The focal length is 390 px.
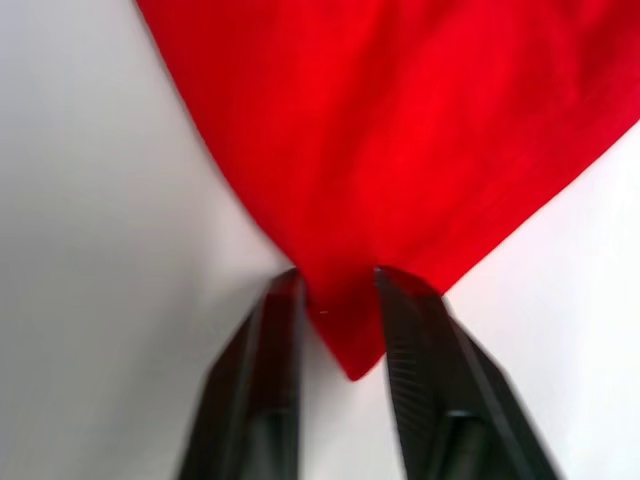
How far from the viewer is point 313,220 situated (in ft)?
0.32

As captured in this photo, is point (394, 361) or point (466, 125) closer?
point (394, 361)

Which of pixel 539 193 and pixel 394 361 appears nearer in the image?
pixel 394 361

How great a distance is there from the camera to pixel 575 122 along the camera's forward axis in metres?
0.12

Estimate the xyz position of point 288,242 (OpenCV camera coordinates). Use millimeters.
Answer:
(-8, 1, 96)

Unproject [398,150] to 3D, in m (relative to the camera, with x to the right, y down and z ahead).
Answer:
(0.020, -0.023, 0.103)

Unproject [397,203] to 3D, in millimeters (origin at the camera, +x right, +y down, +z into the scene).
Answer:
(20, -9, 103)

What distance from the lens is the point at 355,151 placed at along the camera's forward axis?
98 mm

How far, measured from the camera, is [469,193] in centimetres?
11.3

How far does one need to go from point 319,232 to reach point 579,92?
10.0 centimetres

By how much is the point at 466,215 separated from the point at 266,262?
59 mm

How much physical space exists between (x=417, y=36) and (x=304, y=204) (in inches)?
2.19

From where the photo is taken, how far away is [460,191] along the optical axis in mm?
112

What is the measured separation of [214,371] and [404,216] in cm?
6.2

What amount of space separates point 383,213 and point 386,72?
0.04 m

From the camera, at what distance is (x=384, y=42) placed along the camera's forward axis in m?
0.10

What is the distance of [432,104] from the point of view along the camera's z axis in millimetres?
108

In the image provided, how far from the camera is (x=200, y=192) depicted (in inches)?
3.78

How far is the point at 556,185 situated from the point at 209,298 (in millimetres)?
111

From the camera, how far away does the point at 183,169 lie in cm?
9.5
